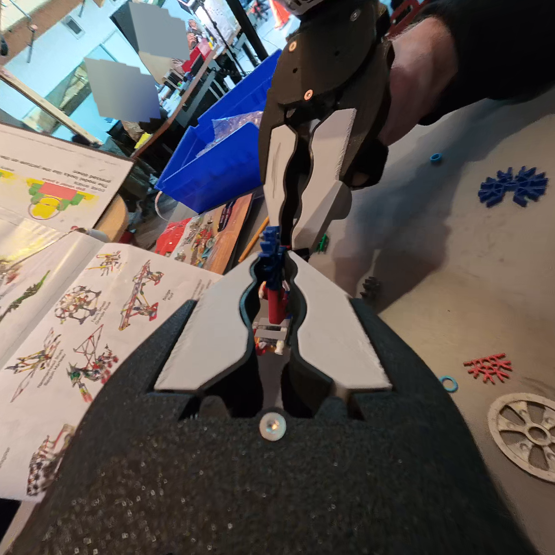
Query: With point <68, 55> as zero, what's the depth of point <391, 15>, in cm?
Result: -342.6 cm
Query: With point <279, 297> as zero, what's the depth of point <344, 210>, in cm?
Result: 3.4 cm
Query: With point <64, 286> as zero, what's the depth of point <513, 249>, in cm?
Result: -3.2 cm
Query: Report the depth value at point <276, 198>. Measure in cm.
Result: 16.4 cm
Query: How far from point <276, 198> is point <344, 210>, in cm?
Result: 5.4 cm
